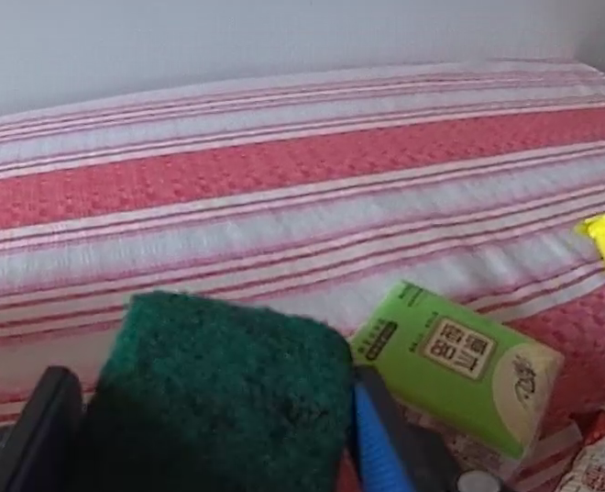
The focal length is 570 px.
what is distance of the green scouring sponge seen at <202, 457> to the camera Approx. 0.096m
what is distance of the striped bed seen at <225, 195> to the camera Approx. 0.270m
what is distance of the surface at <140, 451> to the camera Approx. 0.096m
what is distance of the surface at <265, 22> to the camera Approx. 0.380m
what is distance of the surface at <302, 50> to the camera Approx. 0.406m
